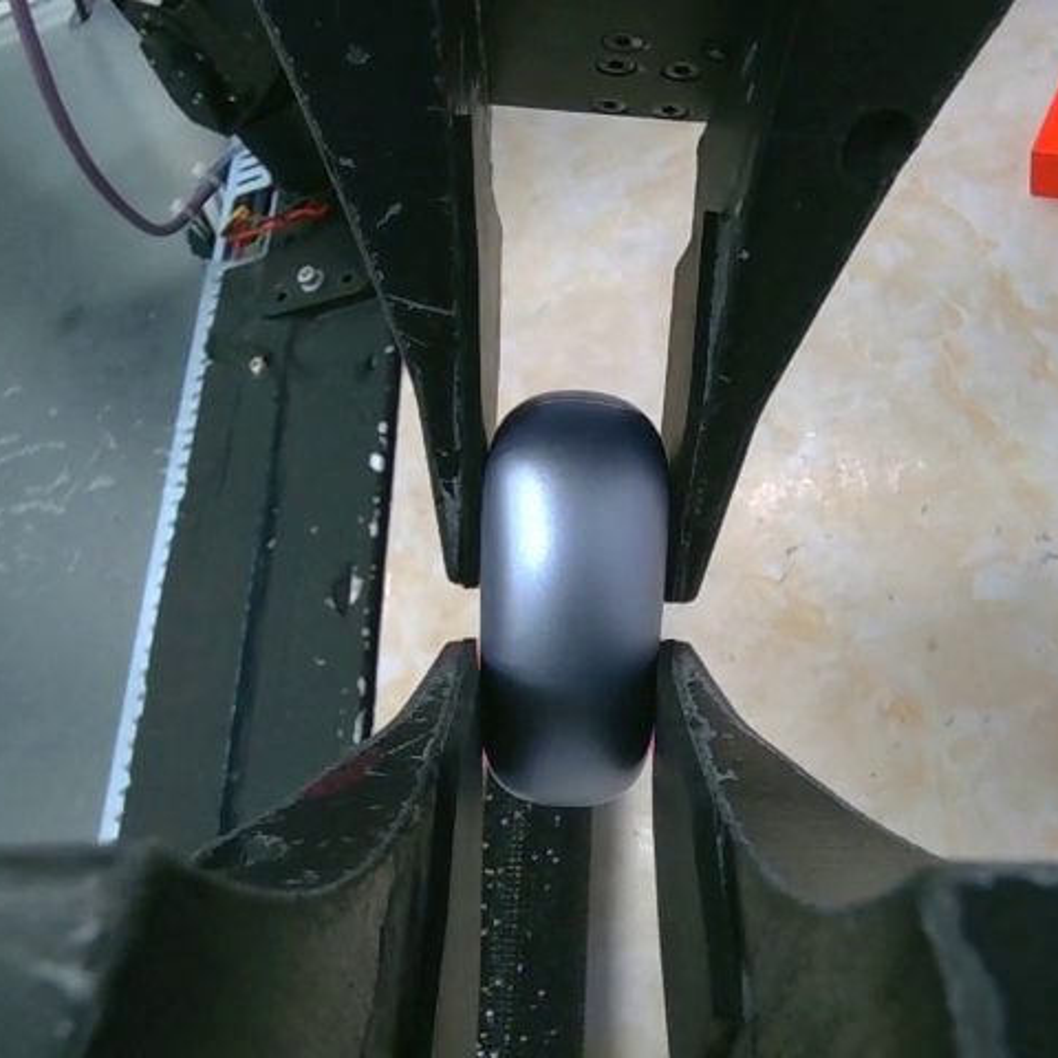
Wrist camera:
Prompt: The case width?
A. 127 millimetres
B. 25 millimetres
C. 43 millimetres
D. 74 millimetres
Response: B.

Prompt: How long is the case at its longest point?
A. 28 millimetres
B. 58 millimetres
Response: B.

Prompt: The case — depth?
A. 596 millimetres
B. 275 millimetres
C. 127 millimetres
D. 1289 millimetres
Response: C.

